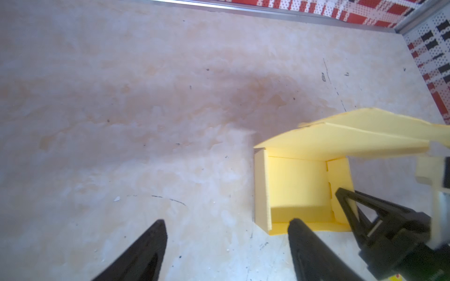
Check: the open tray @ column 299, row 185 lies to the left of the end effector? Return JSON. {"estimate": false}
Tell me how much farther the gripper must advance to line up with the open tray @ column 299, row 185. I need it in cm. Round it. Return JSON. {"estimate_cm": 15}
